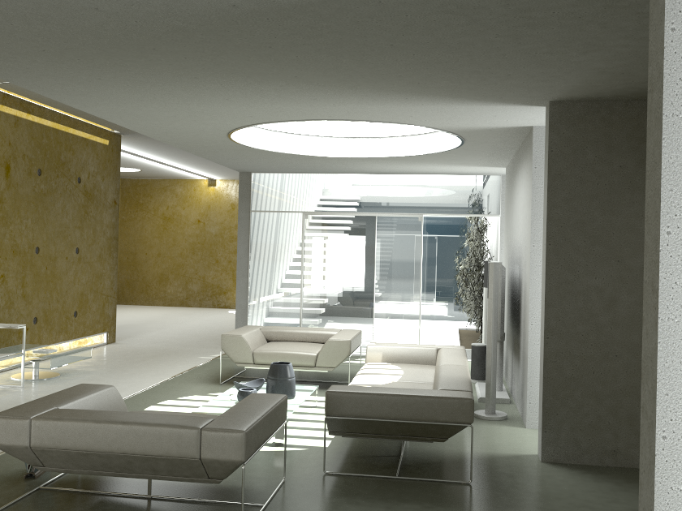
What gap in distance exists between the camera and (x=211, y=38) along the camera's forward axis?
13.1 ft

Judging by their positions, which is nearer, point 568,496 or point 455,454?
point 568,496

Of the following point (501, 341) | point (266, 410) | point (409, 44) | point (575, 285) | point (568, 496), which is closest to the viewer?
point (409, 44)

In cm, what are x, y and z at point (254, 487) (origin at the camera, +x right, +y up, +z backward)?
(-56, -149, -465)

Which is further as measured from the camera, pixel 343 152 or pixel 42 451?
pixel 343 152

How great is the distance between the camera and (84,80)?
510 centimetres

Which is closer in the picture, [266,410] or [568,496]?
[266,410]

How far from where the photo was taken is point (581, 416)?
5342 mm

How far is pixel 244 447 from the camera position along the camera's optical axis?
383cm

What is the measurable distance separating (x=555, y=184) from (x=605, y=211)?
1.34 ft

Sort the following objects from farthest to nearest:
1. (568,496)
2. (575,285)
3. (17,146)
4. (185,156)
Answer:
1. (185,156)
2. (17,146)
3. (575,285)
4. (568,496)

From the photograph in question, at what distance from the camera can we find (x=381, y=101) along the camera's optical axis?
18.2ft

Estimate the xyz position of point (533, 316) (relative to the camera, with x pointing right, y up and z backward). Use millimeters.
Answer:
(1717, -545, -6407)

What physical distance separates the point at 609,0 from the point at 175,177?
1588 cm

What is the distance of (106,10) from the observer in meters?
3.55

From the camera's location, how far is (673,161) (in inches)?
96.7

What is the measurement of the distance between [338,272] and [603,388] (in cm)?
573

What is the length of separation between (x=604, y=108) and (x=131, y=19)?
3.44m

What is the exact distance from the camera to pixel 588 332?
5.34m

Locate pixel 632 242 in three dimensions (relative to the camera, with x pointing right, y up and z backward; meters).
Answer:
(2.15, 0.09, -5.29)

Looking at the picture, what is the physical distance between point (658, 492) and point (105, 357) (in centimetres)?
863

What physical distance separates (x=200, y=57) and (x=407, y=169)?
5.84m

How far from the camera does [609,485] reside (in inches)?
192
